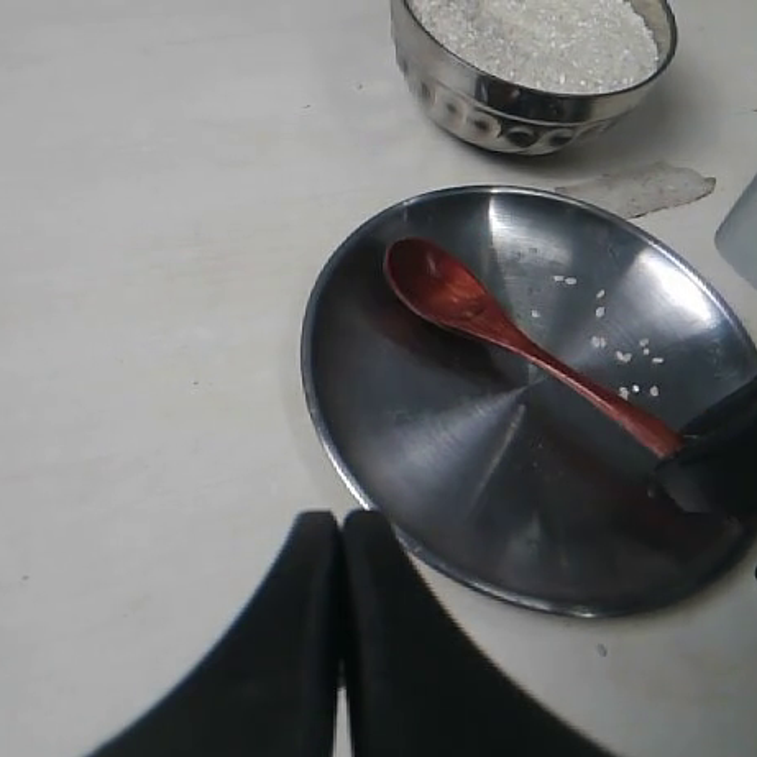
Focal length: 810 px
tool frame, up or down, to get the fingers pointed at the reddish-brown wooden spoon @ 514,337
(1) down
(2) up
(1)
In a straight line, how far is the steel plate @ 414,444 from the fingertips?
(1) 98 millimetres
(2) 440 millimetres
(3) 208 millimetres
(3)
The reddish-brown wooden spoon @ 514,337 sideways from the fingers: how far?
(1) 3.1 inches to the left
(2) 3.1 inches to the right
(2)
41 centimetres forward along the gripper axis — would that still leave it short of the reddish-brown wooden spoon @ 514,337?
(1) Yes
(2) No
(2)
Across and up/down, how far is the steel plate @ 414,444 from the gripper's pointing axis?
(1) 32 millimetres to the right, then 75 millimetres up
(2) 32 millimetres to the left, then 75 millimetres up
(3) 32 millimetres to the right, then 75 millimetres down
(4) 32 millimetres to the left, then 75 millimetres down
(3)
